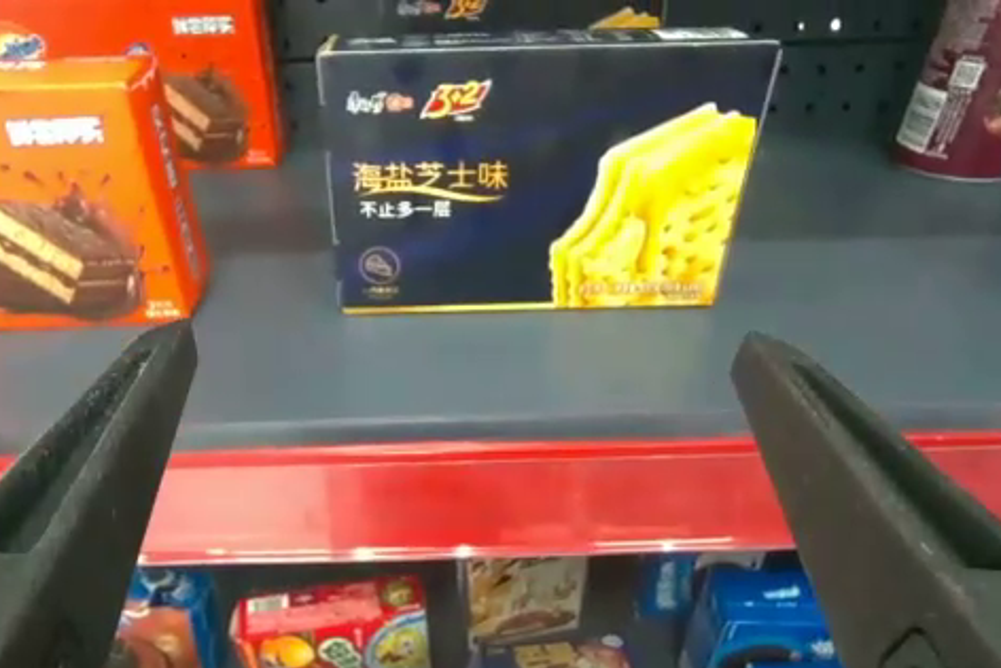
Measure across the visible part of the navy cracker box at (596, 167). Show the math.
Physical size ≈ 15.8 cm
Endpoints: (328, 174), (750, 163)
Size in pixels = √((750 − 328)² + (174 − 163)²) = 422 px
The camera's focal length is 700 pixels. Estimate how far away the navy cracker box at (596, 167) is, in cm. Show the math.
Depth = focal length × physical size / size in pixels = 700 × 15.8 / 422 = 26.2 cm
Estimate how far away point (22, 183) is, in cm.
25.8
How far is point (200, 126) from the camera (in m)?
0.427
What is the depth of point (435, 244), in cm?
27.7
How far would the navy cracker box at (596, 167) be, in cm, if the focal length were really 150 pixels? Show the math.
Depth = focal length × physical size / size in pixels = 150 × 15.8 / 422 = 5.6 cm
